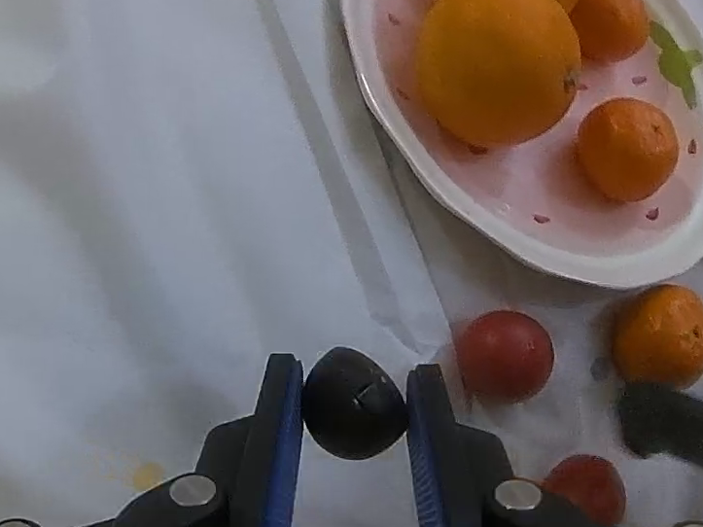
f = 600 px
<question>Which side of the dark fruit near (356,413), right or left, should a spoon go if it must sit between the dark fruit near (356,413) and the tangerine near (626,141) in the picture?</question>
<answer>Right</answer>
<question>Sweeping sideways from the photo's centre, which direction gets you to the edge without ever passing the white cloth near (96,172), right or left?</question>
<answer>Right</answer>
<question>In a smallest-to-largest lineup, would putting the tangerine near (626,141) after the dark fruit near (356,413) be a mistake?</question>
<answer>No</answer>
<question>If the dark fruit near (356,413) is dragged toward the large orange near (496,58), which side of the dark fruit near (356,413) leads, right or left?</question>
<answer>Right</answer>
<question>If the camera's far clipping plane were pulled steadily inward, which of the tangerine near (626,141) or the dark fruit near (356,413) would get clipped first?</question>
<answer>The tangerine</answer>
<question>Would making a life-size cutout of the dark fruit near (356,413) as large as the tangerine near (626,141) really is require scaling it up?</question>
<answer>Yes</answer>
